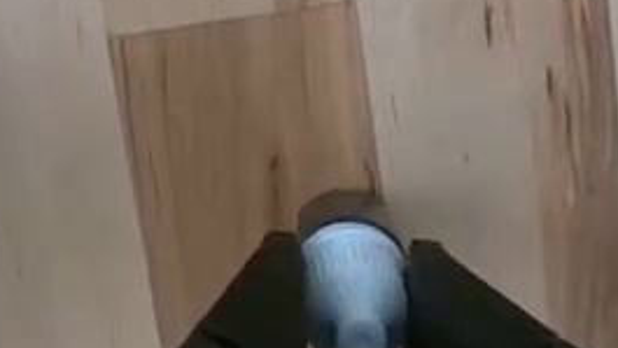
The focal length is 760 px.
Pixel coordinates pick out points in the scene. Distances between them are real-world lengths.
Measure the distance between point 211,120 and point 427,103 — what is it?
0.038 metres

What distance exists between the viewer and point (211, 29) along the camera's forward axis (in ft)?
0.425

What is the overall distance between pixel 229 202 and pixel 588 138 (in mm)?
65

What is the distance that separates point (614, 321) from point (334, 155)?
0.198ft

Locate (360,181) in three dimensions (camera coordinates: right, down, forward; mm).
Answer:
(9, 1, 135)

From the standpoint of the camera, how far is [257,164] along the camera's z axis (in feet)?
0.438

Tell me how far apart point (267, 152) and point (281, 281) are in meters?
0.046

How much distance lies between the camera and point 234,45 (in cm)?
13.0

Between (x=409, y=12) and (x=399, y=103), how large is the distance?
0.052 feet

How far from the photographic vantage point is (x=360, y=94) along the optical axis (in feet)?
0.433

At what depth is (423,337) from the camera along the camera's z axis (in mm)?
87

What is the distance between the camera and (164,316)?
138mm

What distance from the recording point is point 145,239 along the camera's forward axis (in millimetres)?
135

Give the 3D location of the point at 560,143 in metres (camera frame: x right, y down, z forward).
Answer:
(0.045, -0.005, 0.134)

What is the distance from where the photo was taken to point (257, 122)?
0.132 metres

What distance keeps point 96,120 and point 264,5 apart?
35mm

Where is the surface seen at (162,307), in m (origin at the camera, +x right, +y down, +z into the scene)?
(-0.027, 0.024, 0.137)

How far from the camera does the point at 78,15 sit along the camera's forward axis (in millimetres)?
129
